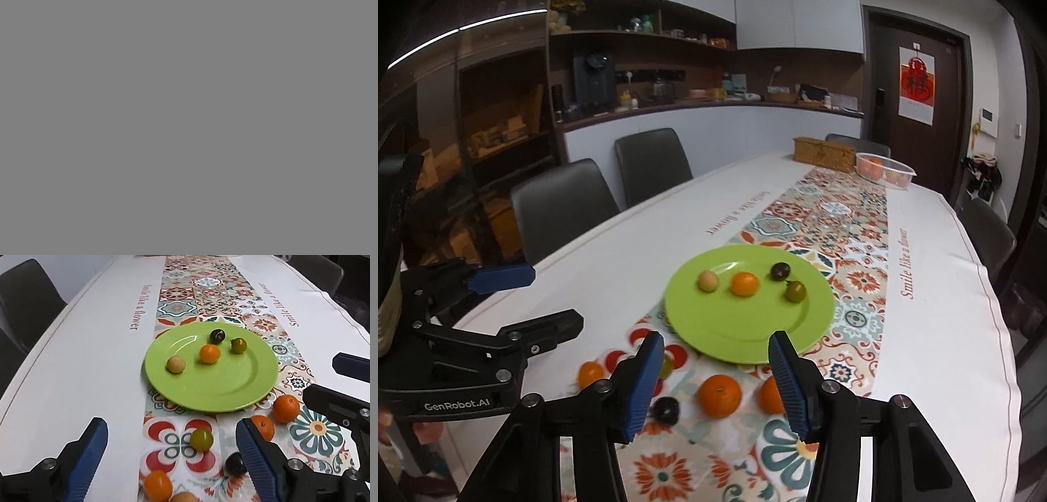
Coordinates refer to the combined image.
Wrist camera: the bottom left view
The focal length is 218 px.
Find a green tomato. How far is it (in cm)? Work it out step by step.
Pixel: (201, 439)
Opposite edges: (196, 451), (206, 428)
Span in pixels = sqrt((206 - 196)^2 + (451 - 428)^2) = 25 px
True span: about 3.0 cm
Distance = focal length * true span / span in pixels = 218 * 3.0 / 25 = 26.2 cm
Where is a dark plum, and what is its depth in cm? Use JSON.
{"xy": [235, 464], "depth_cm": 21.7}
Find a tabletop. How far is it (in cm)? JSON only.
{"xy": [89, 350], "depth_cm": 43.1}
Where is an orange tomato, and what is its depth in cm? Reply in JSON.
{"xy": [158, 485], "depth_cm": 20.1}
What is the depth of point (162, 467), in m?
0.243
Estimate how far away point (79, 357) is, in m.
0.415
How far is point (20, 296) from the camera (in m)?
0.832
